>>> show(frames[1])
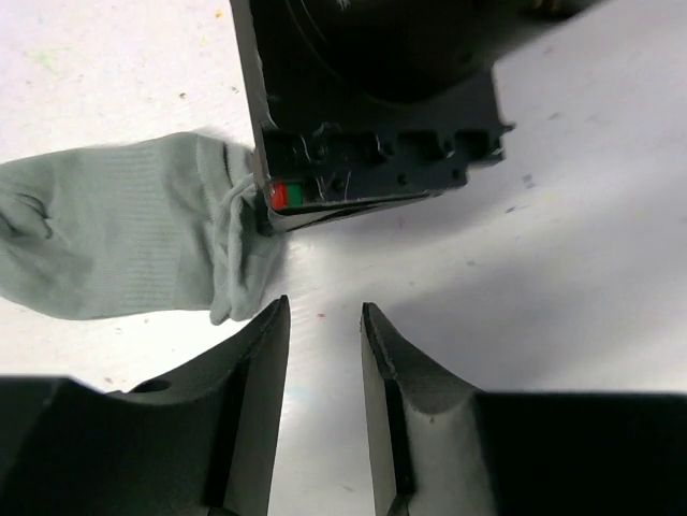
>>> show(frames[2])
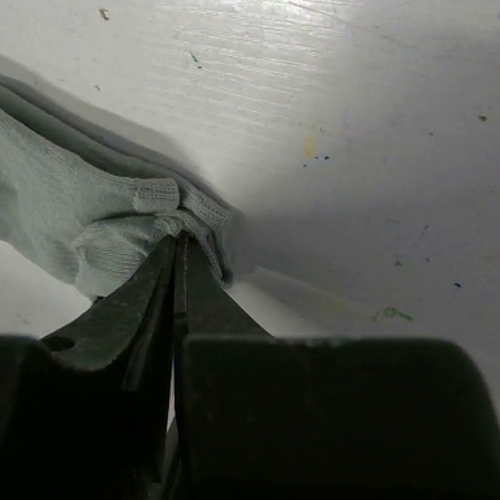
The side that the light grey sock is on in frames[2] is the left.
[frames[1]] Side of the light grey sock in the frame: left.
